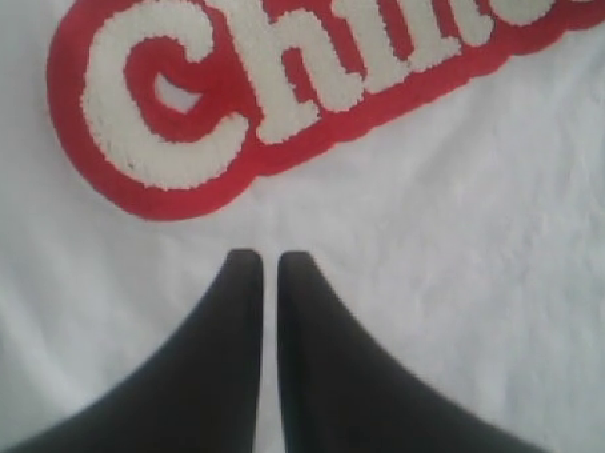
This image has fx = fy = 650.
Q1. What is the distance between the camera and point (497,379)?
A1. 30.4 centimetres

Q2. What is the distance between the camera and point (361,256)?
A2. 26.8 centimetres

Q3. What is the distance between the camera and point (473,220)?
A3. 29.1 centimetres

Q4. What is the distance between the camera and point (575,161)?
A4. 31.3 centimetres

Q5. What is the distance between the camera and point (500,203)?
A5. 29.6 centimetres

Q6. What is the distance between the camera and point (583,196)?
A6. 31.7 centimetres

